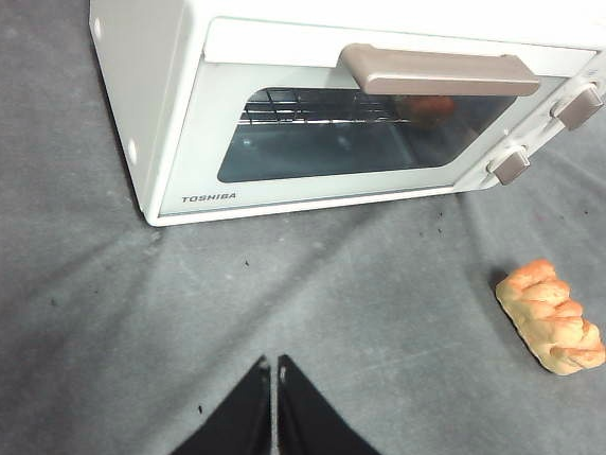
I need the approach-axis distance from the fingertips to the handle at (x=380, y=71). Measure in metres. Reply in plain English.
Along the gripper's pointing direction, the handle at (x=380, y=71) lies ahead of the fingertips by 0.154 metres.
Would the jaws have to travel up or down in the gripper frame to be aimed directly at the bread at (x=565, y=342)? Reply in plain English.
To aim directly at the bread at (x=565, y=342), the end effector must shift, in its own frame, down.
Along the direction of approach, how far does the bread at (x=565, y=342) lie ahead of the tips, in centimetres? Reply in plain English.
The forward distance from the fingertips along the gripper's pointing direction to the bread at (x=565, y=342) is 25.7 centimetres.
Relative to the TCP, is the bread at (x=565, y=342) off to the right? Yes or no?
yes
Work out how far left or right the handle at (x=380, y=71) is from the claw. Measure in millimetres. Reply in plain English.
Centering the tool tip on the handle at (x=380, y=71) calls for a sideways translation of 52 millimetres to the right.
